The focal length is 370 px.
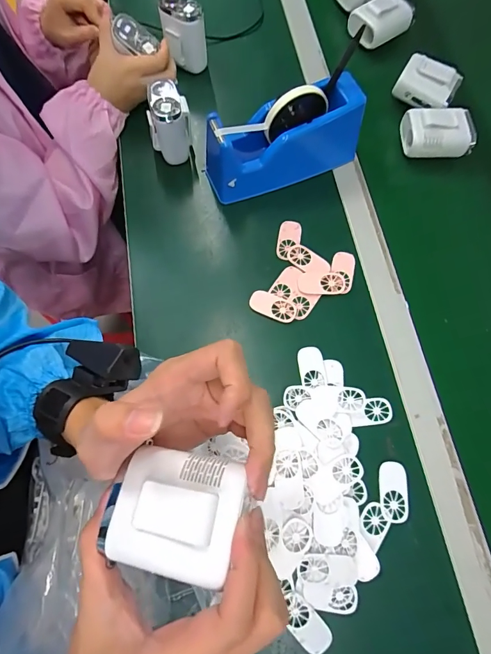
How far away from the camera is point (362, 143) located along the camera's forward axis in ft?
2.032

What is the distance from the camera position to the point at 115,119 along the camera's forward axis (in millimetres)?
531

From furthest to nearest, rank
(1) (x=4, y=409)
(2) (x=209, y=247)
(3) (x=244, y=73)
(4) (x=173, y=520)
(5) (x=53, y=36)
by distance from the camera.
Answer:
(3) (x=244, y=73)
(5) (x=53, y=36)
(2) (x=209, y=247)
(1) (x=4, y=409)
(4) (x=173, y=520)

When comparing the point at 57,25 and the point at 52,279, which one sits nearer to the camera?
the point at 57,25

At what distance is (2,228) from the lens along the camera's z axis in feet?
1.569

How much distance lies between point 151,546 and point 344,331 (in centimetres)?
32.5

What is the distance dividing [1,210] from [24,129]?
0.138 metres

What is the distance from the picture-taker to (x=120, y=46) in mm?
492

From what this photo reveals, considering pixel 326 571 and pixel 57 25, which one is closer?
pixel 326 571

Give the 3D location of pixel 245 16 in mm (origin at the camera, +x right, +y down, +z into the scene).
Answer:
(0, -522, 624)

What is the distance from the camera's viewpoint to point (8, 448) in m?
0.296

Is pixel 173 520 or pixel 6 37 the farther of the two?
pixel 6 37

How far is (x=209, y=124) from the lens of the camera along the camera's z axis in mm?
446

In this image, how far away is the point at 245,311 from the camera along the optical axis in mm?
460

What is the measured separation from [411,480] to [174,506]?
0.989 ft

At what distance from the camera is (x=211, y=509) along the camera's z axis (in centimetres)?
20.3

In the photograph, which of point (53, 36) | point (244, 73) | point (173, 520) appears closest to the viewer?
point (173, 520)

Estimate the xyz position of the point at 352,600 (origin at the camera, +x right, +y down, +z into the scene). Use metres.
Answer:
(0.103, 0.264, 0.361)

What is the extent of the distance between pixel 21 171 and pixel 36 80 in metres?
0.250

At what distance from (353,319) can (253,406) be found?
0.914ft

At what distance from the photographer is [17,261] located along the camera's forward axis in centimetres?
61.0

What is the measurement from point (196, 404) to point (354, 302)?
295 mm

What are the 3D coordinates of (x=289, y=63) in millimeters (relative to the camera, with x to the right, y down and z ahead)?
(77, -463, 654)
